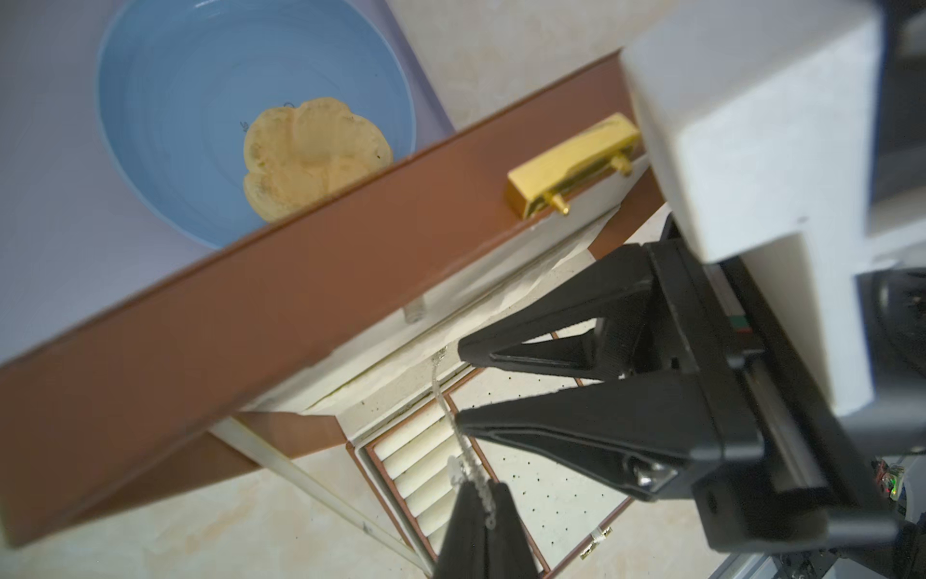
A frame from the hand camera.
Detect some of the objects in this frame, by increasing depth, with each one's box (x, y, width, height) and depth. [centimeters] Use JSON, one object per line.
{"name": "brown jewelry box", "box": [0, 53, 662, 492], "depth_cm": 5.5}
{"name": "beige bread", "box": [244, 97, 149, 124], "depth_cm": 21.7}
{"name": "blue plate", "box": [97, 0, 318, 248], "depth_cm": 22.7}

